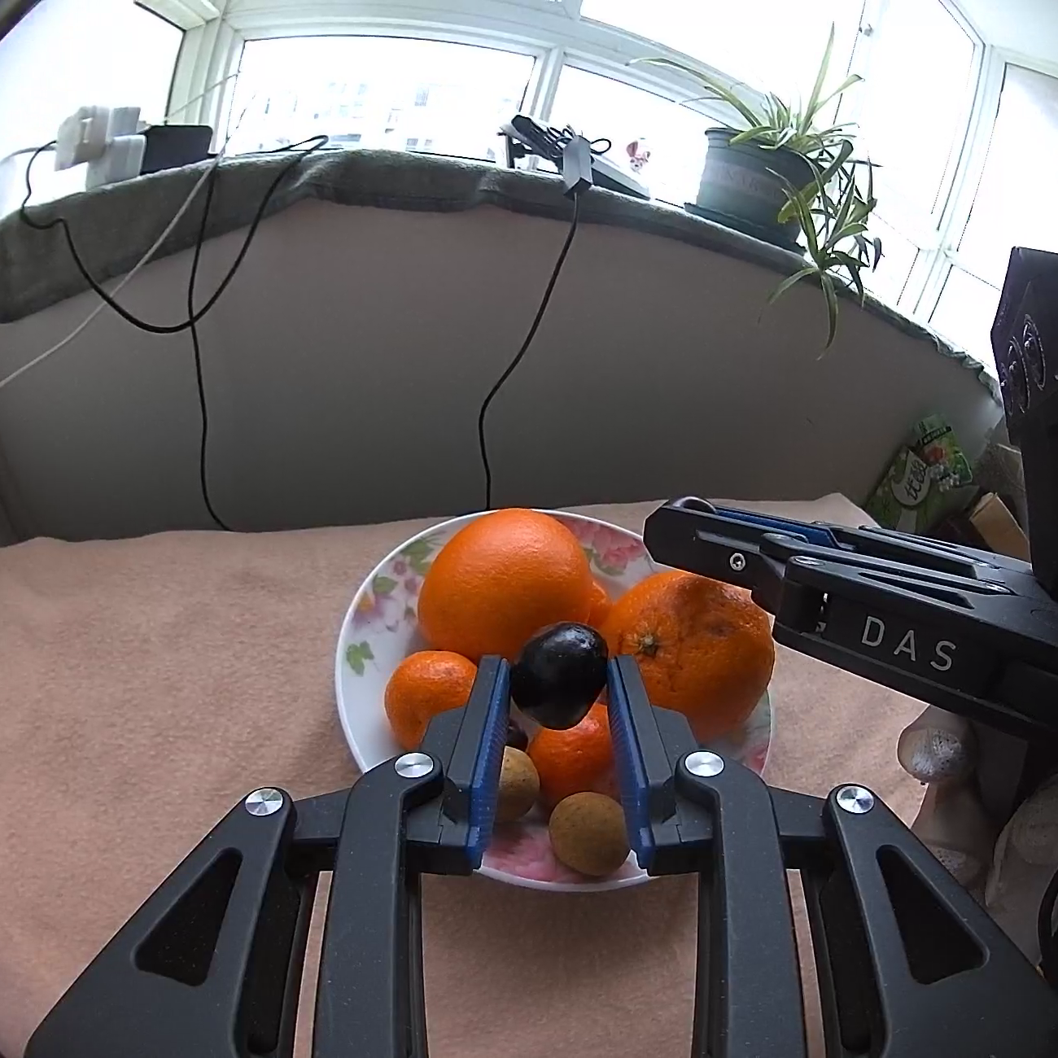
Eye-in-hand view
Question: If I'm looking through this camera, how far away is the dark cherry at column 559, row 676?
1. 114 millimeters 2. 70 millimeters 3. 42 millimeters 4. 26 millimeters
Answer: 1

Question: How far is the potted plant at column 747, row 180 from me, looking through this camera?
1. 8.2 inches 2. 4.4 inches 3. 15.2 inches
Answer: 3

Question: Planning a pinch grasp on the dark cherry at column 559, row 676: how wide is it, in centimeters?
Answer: 2.2 centimeters

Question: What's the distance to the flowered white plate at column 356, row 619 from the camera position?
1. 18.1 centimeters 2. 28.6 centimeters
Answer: 1

